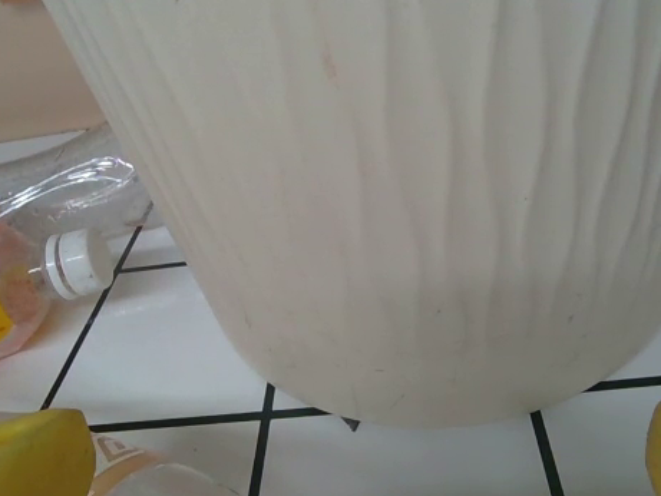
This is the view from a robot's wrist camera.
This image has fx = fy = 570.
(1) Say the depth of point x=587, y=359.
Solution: 7.3 inches
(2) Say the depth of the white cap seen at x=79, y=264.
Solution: 10.0 inches
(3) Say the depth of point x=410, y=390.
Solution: 7.4 inches
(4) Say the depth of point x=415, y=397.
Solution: 7.5 inches
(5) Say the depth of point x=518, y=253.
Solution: 5.7 inches
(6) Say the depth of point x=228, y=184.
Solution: 5.8 inches
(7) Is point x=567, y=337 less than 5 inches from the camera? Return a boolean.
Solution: false
